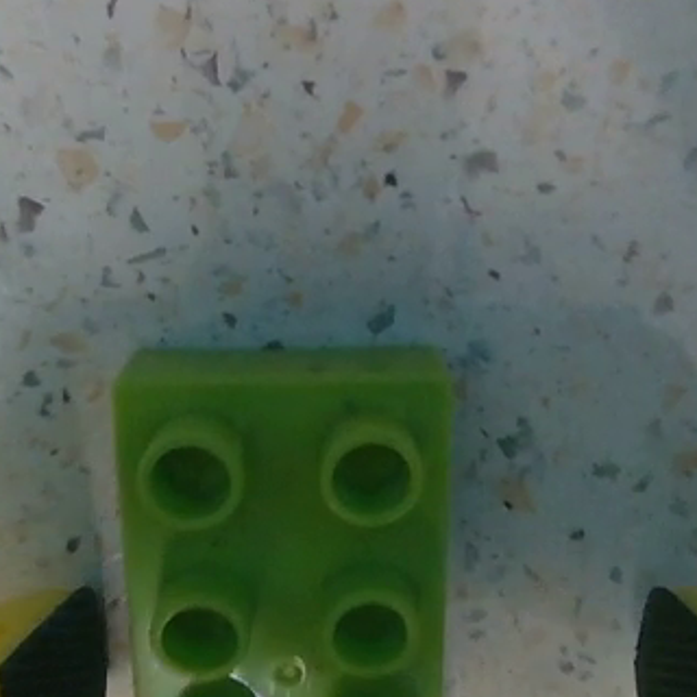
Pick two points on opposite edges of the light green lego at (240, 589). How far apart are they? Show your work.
Actual size ~ 3.1 cm
Opposite edges: (129, 589), (443, 589)
Size in the image = 443 - 129 = 314 px
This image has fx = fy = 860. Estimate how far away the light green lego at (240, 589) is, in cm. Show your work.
Depth = focal length * actual size / size in the image = 860 * 3.1 / 314 = 8.5 cm
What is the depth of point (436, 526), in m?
0.082
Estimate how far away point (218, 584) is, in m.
0.080
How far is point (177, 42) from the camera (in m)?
0.079
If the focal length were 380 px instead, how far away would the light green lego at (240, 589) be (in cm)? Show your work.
Depth = focal length * actual size / size in the image = 380 * 3.1 / 314 = 3.8 cm
